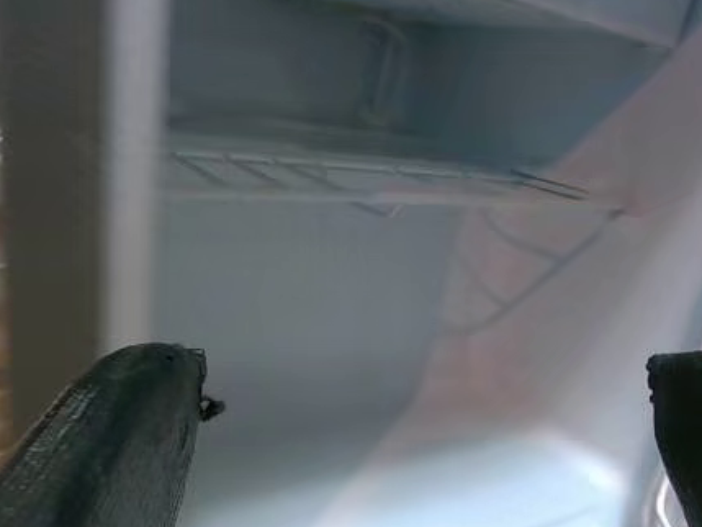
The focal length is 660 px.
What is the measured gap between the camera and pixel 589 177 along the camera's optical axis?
1.511 ft

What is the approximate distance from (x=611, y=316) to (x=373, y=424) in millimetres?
184

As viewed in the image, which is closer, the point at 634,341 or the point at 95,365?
the point at 95,365

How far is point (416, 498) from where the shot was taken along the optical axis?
1.327ft

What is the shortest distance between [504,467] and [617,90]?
0.264 m

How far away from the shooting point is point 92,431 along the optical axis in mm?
69

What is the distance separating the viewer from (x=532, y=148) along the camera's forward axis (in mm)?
494

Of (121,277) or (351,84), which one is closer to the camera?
(121,277)

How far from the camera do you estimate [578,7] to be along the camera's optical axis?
0.347 meters

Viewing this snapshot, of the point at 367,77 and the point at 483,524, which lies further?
the point at 367,77

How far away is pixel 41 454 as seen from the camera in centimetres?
6.6

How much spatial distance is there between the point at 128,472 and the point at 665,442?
74mm

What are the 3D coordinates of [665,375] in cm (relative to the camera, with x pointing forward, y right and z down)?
(9.4, 4.6, 1.6)

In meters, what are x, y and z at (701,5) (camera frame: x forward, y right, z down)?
(0.390, 0.206, -0.152)

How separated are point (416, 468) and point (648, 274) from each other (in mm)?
201

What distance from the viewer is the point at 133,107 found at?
5.81 inches

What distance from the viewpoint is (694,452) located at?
8.5 centimetres

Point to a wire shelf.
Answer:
(365, 169)
